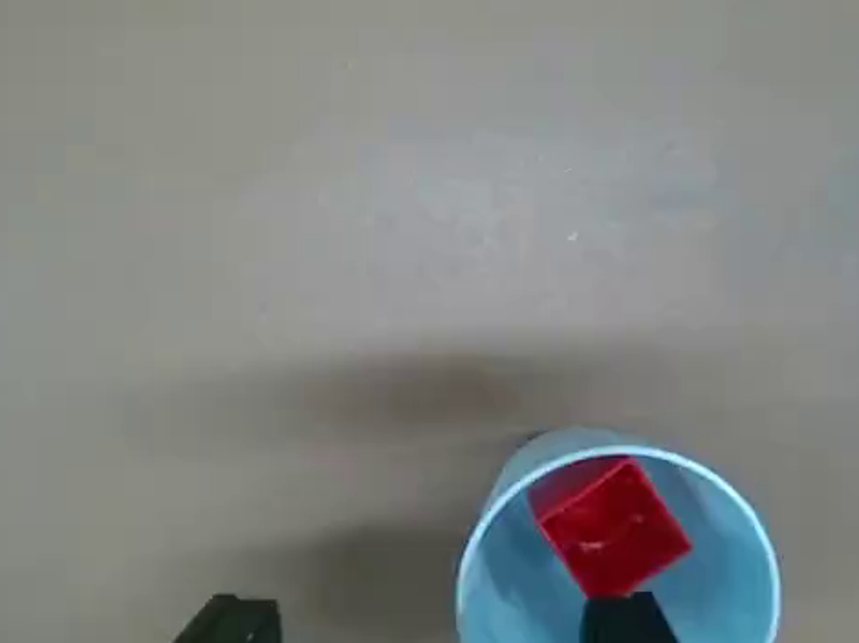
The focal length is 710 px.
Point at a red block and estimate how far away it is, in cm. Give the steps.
Position in the image: (614, 524)
Edge pixels: (559, 553), (653, 489)
Size in the image = sqrt((653 - 559)**2 + (553 - 489)**2) = 114 px
True size ~ 3.0 cm
Depth = focal length * true size / size in the image = 710 * 3.0 / 114 = 18.7 cm
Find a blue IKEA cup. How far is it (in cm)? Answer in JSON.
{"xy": [711, 581], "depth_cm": 19.1}
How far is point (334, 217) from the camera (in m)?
0.234
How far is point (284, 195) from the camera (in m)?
0.233
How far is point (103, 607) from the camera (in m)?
0.250
